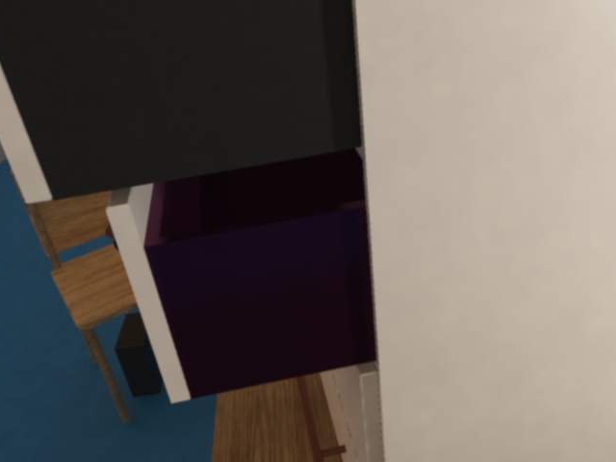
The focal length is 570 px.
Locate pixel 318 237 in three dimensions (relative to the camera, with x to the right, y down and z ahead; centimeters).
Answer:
(0.6, 0.4, 31.7)

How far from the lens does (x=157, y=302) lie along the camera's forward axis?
31.8 centimetres

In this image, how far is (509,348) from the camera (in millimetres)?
371

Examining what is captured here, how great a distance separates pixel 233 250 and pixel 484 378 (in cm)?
19.6

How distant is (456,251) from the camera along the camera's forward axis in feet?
1.062

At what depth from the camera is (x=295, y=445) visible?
0.693 metres

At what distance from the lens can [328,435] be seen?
2.297 feet

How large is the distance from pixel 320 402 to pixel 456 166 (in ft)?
1.717

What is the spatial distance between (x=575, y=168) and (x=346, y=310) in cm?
15.2

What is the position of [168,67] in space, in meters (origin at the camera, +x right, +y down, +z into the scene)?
(-0.064, -0.074, 0.258)

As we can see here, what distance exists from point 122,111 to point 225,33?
0.060 meters

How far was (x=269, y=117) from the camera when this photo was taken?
27.7 centimetres

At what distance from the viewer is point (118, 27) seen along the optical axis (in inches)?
9.68

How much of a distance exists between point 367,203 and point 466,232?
0.202 feet

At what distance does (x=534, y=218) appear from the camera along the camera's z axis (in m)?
0.321

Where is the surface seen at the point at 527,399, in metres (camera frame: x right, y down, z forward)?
(0.155, 0.119, 0.399)

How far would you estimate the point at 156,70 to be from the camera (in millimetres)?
258
